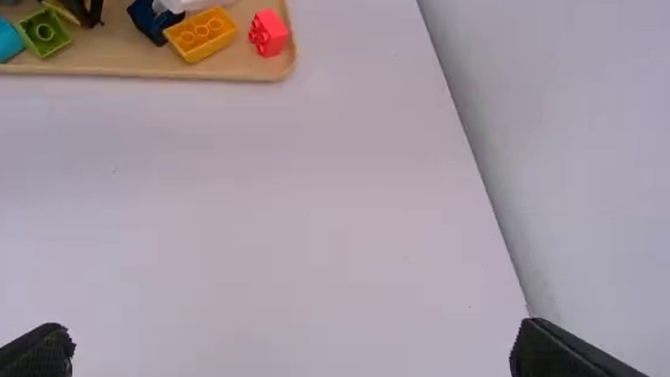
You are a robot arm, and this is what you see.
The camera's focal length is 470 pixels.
If the robot finishes with the small red block located at (x=268, y=32) and moves on to the small green block located at (x=43, y=32), is its sideways motion in the image to the right or left?
left

Suppose a robot labels objects in order along a horizontal pass, and the small green block located at (x=43, y=32) gets an earlier label than the orange block located at (x=202, y=34). Did it start at the right or left?
left

